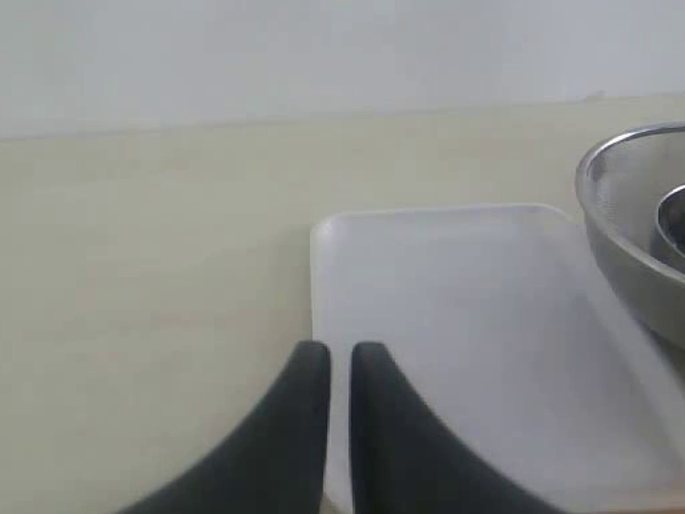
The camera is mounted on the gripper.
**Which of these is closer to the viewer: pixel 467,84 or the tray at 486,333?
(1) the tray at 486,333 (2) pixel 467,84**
1

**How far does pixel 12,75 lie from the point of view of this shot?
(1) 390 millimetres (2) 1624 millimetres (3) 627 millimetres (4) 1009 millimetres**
3

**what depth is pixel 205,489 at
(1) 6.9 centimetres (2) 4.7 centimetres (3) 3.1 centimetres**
1

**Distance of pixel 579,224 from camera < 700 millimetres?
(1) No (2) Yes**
2

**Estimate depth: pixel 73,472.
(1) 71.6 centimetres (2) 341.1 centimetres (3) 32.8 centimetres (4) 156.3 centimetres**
3

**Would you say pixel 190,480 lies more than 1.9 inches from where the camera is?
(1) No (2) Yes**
2

